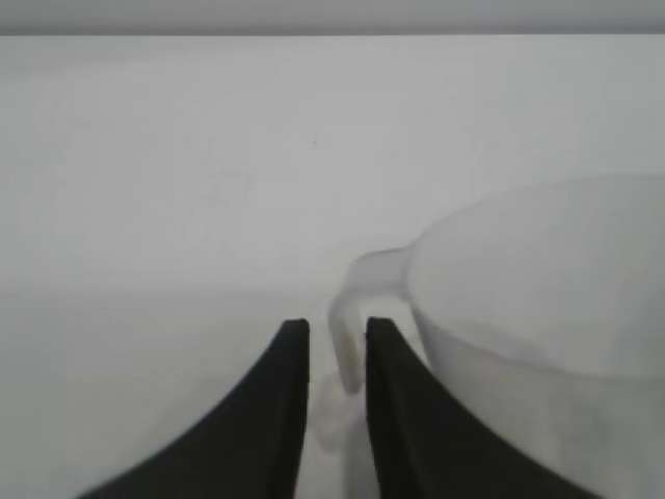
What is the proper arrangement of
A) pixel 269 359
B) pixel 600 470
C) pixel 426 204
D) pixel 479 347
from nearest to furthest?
pixel 269 359 < pixel 600 470 < pixel 479 347 < pixel 426 204

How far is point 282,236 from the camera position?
0.221m

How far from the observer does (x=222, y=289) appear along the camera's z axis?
0.657 feet

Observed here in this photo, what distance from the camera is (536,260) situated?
21.3 centimetres

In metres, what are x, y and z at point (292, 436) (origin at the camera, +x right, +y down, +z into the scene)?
(-0.008, 0.033, 0.089)

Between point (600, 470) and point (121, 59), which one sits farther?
point (121, 59)

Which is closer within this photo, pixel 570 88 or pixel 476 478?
pixel 476 478

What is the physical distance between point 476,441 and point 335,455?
93mm

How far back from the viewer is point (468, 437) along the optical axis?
76 millimetres

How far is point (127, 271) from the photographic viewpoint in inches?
8.13

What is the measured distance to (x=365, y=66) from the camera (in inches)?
13.00

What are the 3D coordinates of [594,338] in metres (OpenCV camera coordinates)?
(0.089, 0.036, 0.187)

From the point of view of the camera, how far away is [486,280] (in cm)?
20.6

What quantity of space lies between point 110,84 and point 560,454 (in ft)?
0.952

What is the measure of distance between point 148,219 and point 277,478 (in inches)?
7.11

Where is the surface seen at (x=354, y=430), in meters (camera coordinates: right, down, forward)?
(0.005, 0.059, 0.163)

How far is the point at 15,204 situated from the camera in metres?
0.235

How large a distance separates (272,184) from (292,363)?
0.513 ft

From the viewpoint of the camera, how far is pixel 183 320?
0.190 metres

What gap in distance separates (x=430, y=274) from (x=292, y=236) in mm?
58

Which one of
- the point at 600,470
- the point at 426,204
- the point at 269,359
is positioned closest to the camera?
the point at 269,359

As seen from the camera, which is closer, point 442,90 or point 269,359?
point 269,359

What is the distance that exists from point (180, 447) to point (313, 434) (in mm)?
96
